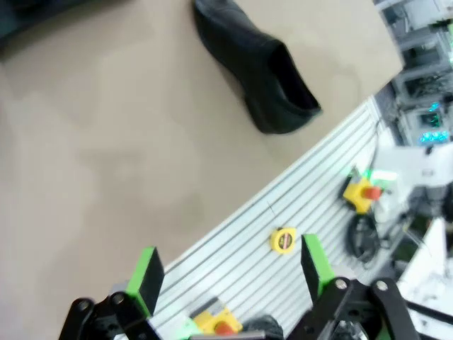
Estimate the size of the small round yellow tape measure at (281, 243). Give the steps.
Physical span ≈ 5.8 cm
Opposite edges: (281, 253), (283, 228)
Span in the image = sqrt((283 - 281)^2 + (253 - 228)^2) = 25 px
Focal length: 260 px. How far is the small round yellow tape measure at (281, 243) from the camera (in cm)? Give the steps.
Distance from the camera = focal length * physical span / span in the image = 260 * 5.8 / 25 = 60.3 cm
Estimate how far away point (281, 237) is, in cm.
56.9
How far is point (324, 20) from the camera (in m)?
0.468
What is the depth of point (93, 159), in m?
0.295
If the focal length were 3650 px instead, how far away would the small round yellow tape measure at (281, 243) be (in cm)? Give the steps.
Distance from the camera = focal length * physical span / span in the image = 3650 * 5.8 / 25 = 846.8 cm
